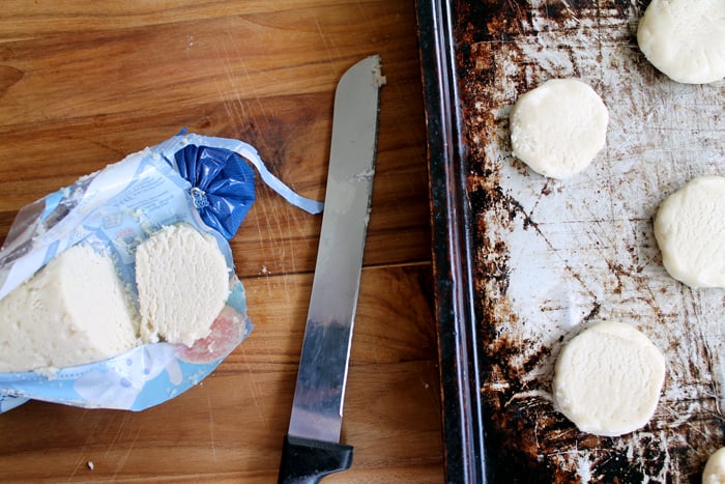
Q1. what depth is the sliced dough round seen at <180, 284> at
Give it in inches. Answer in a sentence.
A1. The sliced dough round seen at <180, 284> appears at a camera distance of 19.3in.

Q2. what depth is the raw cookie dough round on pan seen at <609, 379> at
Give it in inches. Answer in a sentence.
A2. The raw cookie dough round on pan seen at <609, 379> appears at a camera distance of 18.2in.

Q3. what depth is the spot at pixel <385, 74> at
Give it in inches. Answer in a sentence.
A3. The spot at pixel <385, 74> appears at a camera distance of 19.9in.

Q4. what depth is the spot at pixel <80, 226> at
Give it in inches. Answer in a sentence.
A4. The spot at pixel <80, 226> appears at a camera distance of 18.9in.

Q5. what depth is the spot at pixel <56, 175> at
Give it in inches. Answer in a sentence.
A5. The spot at pixel <56, 175> appears at a camera distance of 20.4in.

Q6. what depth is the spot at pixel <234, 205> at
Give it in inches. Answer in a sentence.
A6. The spot at pixel <234, 205> appears at a camera distance of 19.8in.

